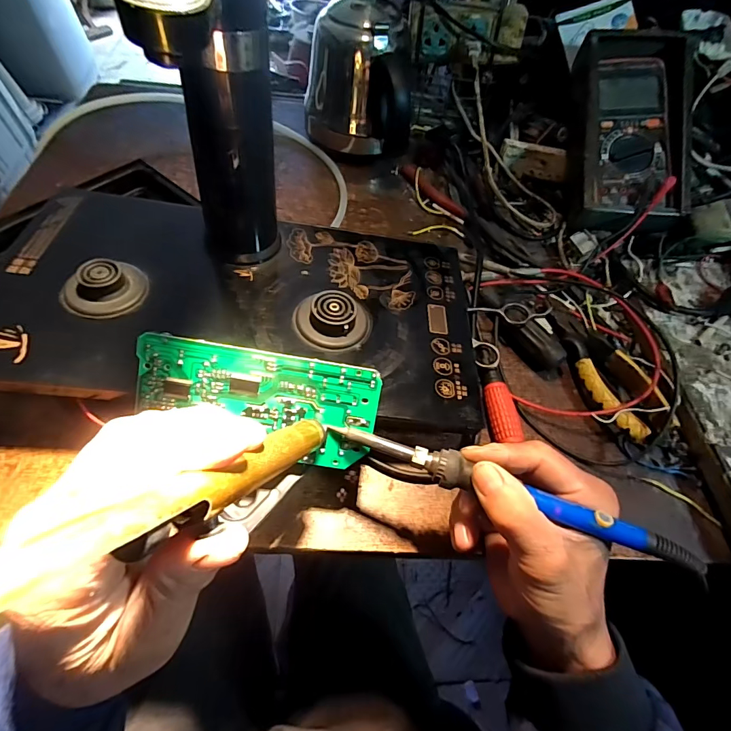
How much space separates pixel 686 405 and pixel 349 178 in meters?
0.431

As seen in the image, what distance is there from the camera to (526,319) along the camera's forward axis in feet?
1.215

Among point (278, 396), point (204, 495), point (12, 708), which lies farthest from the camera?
point (278, 396)

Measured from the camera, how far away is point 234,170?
291mm

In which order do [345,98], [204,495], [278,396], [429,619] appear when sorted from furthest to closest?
[429,619], [345,98], [278,396], [204,495]

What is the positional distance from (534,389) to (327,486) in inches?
7.96

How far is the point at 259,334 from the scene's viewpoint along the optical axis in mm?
305

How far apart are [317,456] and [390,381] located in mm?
78

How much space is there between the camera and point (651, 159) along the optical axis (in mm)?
433

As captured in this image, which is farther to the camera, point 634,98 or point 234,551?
point 634,98

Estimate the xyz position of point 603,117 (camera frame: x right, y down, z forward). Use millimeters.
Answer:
(257, -268, 439)

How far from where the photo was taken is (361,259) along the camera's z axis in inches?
14.72

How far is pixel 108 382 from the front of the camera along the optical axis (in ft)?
0.898

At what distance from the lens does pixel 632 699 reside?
0.230m

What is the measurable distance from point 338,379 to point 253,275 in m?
0.138

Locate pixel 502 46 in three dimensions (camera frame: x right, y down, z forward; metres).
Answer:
(0.161, -0.376, 0.479)

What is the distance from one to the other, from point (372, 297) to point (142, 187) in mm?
286

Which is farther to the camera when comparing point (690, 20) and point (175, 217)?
point (690, 20)

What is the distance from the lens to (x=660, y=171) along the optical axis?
0.427 metres

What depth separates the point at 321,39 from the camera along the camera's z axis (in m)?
0.447

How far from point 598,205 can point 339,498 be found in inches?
15.47

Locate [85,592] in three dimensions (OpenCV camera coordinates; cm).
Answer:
(-9.1, 7.4, 13.2)

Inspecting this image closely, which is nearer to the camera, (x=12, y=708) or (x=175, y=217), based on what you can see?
(x=12, y=708)
